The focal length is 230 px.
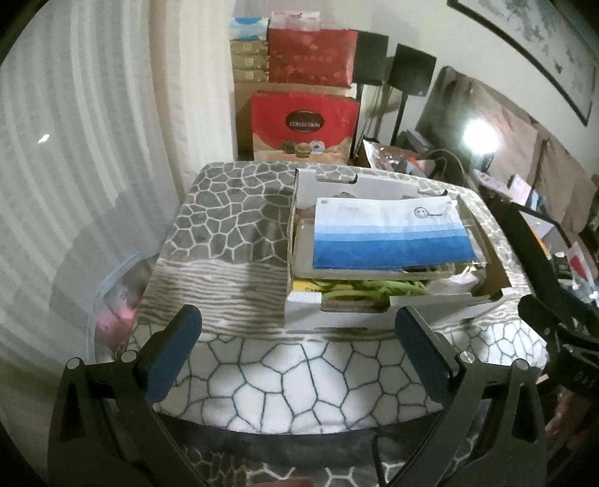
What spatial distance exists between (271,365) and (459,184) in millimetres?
808

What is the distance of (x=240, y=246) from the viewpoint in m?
0.27

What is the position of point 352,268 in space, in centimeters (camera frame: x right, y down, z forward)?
(5.0, 2.5, 20.7)

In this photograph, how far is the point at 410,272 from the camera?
7.72 inches

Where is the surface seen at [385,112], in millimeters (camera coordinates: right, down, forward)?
(455, -668, 1006)

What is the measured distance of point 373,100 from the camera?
97.8 centimetres

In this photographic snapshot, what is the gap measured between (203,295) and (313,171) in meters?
0.20

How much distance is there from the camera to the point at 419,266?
197 mm

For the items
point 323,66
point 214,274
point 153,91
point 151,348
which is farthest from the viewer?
point 323,66

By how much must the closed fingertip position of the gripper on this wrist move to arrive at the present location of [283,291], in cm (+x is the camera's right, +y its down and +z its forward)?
(-1.4, 1.7, 10.6)

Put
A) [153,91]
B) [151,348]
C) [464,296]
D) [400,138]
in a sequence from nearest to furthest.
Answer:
[151,348] → [464,296] → [153,91] → [400,138]

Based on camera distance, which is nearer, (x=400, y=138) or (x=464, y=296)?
(x=464, y=296)

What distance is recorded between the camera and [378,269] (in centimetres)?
20.3

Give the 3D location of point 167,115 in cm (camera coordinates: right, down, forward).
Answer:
(-23.0, -22.2, 32.0)

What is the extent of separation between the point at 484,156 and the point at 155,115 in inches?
35.22

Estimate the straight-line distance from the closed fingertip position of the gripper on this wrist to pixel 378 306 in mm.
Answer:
77

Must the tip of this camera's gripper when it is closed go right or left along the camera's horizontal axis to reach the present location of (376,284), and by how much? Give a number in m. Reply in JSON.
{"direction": "right", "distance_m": 0.071}

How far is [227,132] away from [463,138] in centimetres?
81.0

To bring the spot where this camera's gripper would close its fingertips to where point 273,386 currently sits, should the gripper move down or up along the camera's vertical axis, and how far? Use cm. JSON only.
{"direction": "down", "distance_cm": 8.9}

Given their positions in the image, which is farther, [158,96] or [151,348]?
[158,96]

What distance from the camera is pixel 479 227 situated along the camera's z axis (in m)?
0.21

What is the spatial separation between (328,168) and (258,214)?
0.555 ft

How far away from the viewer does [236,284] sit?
23.9 centimetres

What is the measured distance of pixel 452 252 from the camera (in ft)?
0.65

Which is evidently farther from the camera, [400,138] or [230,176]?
[400,138]

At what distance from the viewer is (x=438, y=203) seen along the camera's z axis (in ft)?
0.79

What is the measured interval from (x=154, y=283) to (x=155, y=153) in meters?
0.28
